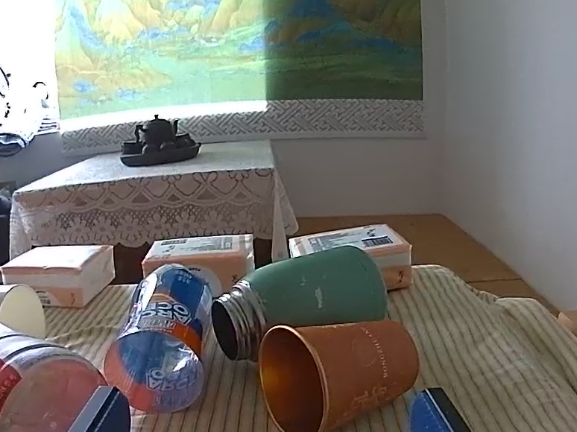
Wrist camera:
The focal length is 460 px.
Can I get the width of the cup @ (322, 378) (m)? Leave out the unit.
0.057
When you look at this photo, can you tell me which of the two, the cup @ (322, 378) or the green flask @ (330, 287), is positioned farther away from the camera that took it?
green flask
